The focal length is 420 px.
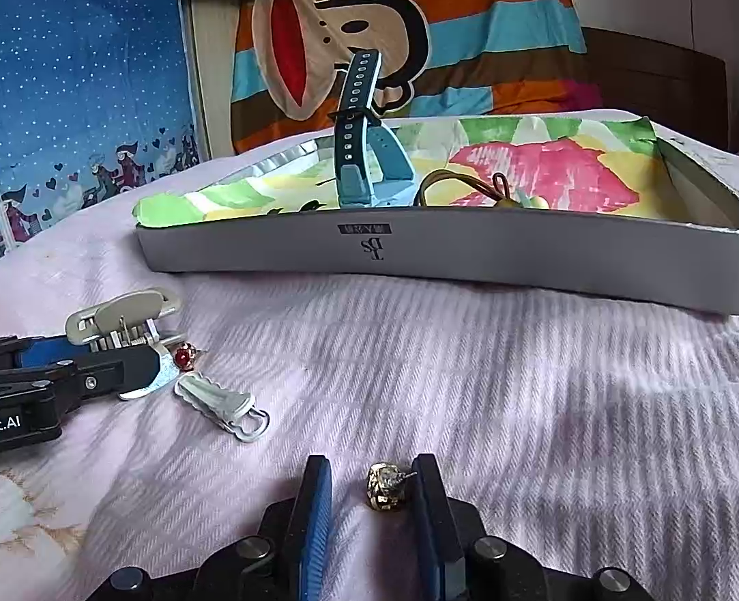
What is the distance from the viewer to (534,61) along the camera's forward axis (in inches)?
47.96

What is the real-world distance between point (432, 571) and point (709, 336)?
0.129m

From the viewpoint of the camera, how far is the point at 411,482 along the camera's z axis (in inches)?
4.05

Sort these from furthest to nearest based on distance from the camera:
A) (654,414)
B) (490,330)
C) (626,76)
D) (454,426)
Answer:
(626,76) > (490,330) > (454,426) > (654,414)

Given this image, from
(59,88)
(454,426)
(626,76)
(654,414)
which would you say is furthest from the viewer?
(626,76)

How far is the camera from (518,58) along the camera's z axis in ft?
4.027

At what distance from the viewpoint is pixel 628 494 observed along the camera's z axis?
7.8 cm

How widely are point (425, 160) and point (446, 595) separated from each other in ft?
1.138

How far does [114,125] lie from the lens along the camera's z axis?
2.978 feet

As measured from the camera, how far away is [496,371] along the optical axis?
0.426ft

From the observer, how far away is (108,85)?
860 mm

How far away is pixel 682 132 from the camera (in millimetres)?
1200

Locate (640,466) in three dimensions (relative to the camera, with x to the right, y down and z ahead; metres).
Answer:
(0.068, 0.039, 0.082)

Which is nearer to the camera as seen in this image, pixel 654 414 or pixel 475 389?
pixel 654 414

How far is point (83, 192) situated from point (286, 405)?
1.024m

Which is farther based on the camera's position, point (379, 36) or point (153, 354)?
point (379, 36)

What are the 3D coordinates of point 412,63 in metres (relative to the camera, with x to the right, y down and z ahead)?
(0.157, -0.880, 1.364)

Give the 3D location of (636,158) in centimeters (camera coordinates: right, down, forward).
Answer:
(20.9, -12.0, 27.0)

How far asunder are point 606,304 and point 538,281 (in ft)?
0.093

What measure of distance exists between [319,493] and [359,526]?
15 millimetres

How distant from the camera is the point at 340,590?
0.080 m

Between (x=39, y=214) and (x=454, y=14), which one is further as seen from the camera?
(x=454, y=14)

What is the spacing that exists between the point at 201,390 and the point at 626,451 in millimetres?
145
